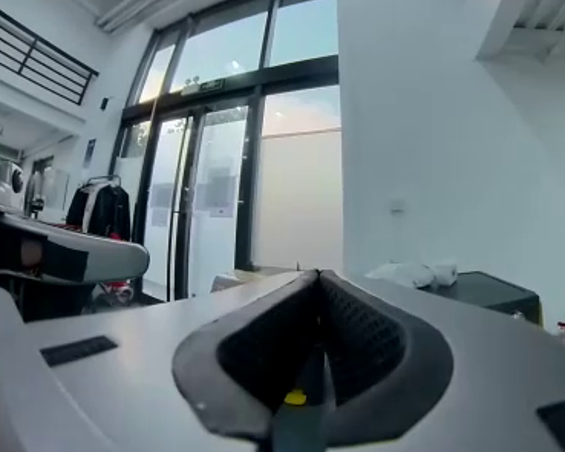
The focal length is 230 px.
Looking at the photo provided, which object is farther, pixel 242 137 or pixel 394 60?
pixel 242 137

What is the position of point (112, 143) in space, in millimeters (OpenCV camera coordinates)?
(-2703, -1108, 3141)

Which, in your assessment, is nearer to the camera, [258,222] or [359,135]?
[359,135]

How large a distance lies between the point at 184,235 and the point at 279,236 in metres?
1.08

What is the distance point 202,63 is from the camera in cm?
257.6

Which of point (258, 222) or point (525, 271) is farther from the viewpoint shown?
point (258, 222)

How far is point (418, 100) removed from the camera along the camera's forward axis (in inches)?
51.07

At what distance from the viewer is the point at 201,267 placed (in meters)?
2.43

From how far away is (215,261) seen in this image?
2.35 m

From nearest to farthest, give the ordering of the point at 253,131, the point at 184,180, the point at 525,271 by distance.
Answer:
the point at 525,271 < the point at 253,131 < the point at 184,180

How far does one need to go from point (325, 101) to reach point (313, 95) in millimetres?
153

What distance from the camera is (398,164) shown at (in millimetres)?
1387

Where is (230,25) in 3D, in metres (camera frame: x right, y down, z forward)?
(-0.855, -2.696, 2.445)

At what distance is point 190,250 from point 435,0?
11.419 ft

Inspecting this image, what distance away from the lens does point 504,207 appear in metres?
1.10

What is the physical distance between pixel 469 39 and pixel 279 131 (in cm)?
190.9

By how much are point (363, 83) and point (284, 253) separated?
156.4 centimetres

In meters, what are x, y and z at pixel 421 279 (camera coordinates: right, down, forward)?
(0.521, 0.232, 0.814)

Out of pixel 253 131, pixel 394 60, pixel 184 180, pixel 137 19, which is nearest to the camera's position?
pixel 394 60

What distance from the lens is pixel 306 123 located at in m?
1.98

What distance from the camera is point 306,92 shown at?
1987mm

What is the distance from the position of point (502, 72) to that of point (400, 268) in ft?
5.75

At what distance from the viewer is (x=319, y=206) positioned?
193.4cm
